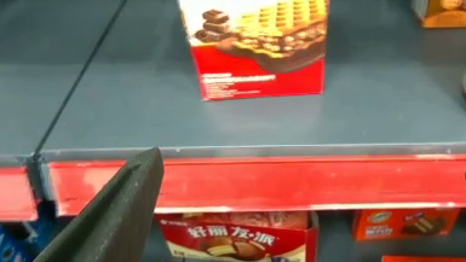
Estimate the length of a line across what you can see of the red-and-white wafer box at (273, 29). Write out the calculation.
True size ≈ 9.8 cm
Edge pixels: (185, 29), (327, 29)
Size in pixels = 327 - 185 = 142 px
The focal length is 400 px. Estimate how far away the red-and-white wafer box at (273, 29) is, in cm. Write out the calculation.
Distance from the camera = focal length · true size / size in pixels = 400 · 9.8 / 142 = 27.6 cm
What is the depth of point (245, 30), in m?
0.273
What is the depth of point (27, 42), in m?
0.372
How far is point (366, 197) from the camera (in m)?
0.286
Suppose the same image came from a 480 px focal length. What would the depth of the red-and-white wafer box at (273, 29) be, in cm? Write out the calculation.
Distance from the camera = focal length · true size / size in pixels = 480 · 9.8 / 142 = 33.1 cm
